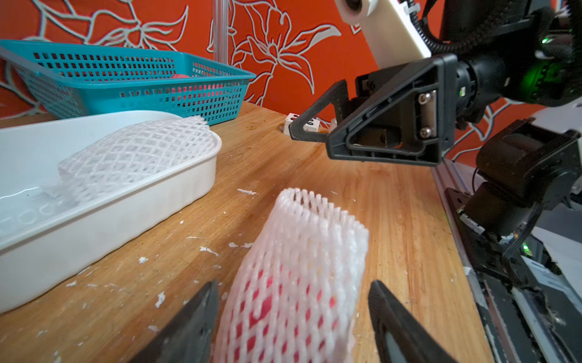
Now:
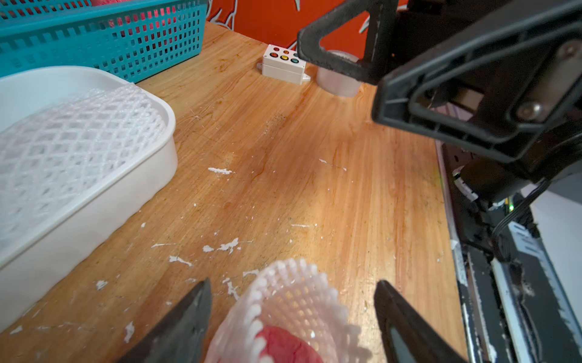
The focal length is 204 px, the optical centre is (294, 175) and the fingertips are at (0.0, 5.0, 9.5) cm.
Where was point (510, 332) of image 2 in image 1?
[547, 361]
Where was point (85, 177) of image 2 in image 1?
[143, 171]
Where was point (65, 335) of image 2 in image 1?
[108, 294]
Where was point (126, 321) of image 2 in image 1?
[159, 290]
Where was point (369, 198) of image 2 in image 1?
[378, 223]
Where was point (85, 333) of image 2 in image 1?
[124, 294]
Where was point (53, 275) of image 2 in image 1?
[107, 244]
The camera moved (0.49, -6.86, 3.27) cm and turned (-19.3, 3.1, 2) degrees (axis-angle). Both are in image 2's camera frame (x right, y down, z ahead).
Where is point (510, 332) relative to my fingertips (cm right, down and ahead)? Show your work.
In image 1: (547, 361)
Lens distortion: small
With the camera's turn undone = (547, 361) rotated by (19.3, -3.1, -2) degrees = (482, 250)
Disparity in y = 250 - 332 = -82 px
Pixels from centre = 250 - 175 = 75 px
Depth = (focal length * move down - pixels from centre * move ahead) / disparity = (204 * (-6.86) - 75 * 3.27) / (-82) = (-1399.44 - 245.25) / (-82) = -1644.69 / (-82) = 20.1 cm
Right of the camera ≈ 21.3 cm
Down from the camera ≈ 14.7 cm
Offset = (right, down, depth) - fingertips = (21.3, 14.7, 20.1) - (0.0, 5.0, 9.5) = (21.3, 9.7, 10.6) cm
If I closed now, would that point be between the fingertips? no
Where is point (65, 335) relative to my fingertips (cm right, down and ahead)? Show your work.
In image 1: (108, 294)
Lens distortion: small
With the camera's turn undone = (108, 294) rotated by (19.3, -3.1, -2) degrees = (116, 224)
Disparity in y = 224 - 335 = -111 px
Pixels from centre = 224 - 175 = 49 px
Depth = (focal length * move down - pixels from centre * move ahead) / disparity = (204 * (-6.86) - 49 * 3.27) / (-111) = (-1399.44 - 160.23) / (-111) = -1559.67 / (-111) = 14.1 cm
Right of the camera ≈ -15.9 cm
Down from the camera ≈ 10.4 cm
Offset = (right, down, depth) - fingertips = (-15.9, 10.4, 14.1) - (0.0, 5.0, 9.5) = (-15.9, 5.4, 4.6) cm
If I closed now, would that point be between the fingertips? no
